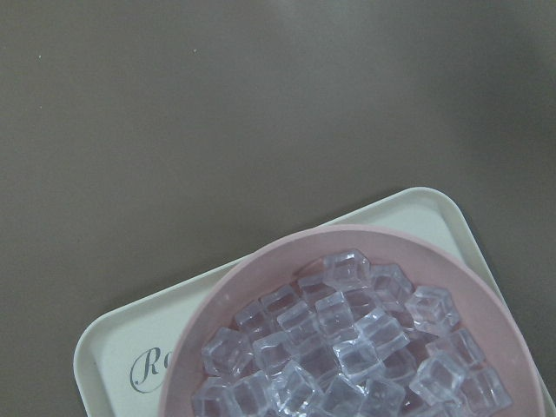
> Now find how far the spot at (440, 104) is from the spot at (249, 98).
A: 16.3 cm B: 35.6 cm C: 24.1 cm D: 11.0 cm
A
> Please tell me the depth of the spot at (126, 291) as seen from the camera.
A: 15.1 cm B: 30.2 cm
B
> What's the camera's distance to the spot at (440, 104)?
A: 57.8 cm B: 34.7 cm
B
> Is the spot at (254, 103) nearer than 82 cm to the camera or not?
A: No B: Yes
B
